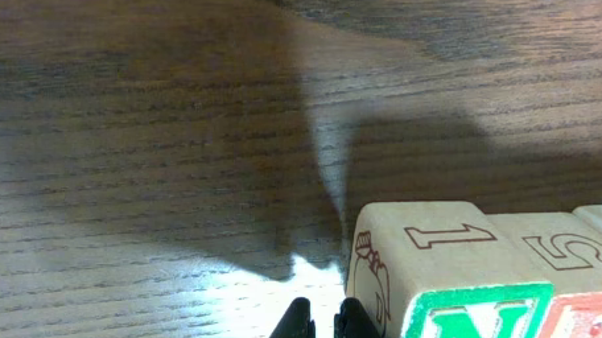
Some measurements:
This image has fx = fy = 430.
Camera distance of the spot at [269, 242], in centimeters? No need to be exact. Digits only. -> 10
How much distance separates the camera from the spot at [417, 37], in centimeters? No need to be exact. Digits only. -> 8
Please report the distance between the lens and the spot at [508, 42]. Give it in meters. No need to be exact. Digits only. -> 0.09
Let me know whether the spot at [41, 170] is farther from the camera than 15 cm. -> No.
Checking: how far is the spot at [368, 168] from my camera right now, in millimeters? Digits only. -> 94
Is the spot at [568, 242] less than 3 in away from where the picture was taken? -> No.
